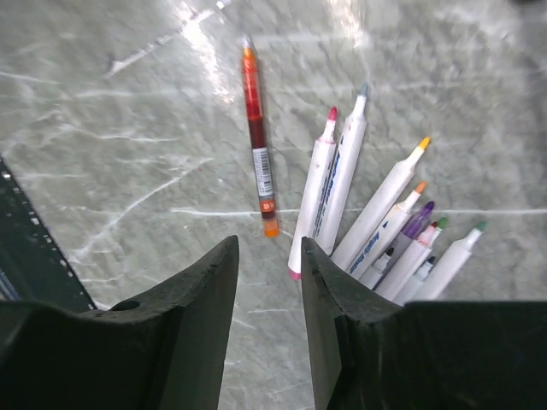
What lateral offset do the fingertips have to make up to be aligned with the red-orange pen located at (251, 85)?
Left: 1.2 centimeters
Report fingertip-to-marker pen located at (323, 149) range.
About 7.8 centimeters
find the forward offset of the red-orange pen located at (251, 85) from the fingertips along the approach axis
About 9.6 centimeters
